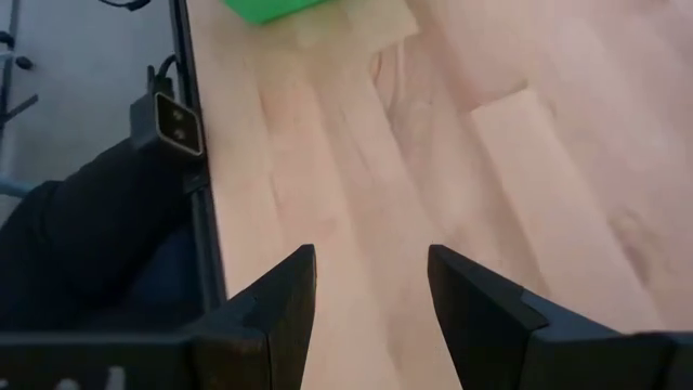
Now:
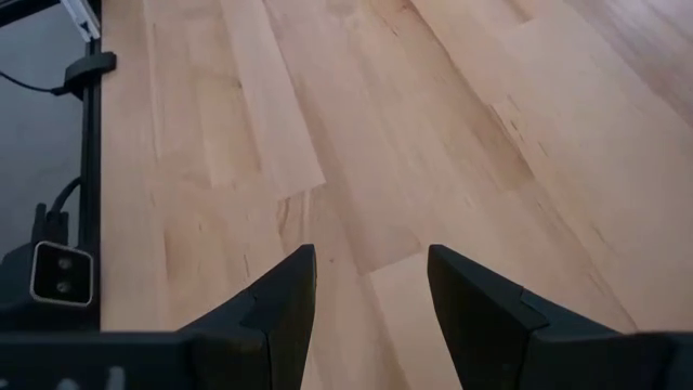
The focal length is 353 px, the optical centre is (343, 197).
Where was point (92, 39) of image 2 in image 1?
out of view
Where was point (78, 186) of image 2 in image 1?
[174, 63]
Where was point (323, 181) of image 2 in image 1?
[416, 30]
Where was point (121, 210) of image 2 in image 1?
[217, 78]
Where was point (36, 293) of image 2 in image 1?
[161, 131]
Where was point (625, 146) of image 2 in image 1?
out of view
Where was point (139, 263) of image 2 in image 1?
[239, 122]
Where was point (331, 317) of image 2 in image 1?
[431, 155]
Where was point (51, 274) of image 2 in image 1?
[169, 121]
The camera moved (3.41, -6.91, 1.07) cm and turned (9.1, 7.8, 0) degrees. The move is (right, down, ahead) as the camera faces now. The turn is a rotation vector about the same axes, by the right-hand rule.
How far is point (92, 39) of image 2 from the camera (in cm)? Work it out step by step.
Same point in image 1: out of view, so can't triangulate
Depth by eye ≈ 41.9 cm
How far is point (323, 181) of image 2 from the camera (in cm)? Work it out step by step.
Same point in image 1: (416, 30)
Lens distortion: small
With the camera's turn undone = (416, 30) rotated by (-9.1, -7.8, 0) degrees = (364, 97)
Shift in y = 97 - 181 = -84 px
Pixels from centre = 97 - 197 = -100 px
Depth = (focal length · move down - pixels from centre · move ahead) / shift = (353 · (-6.91) - (-100) · 1.07) / (-84) = (-2439.23 - (-107)) / (-84) = -2332.23 / (-84) = 27.8 cm
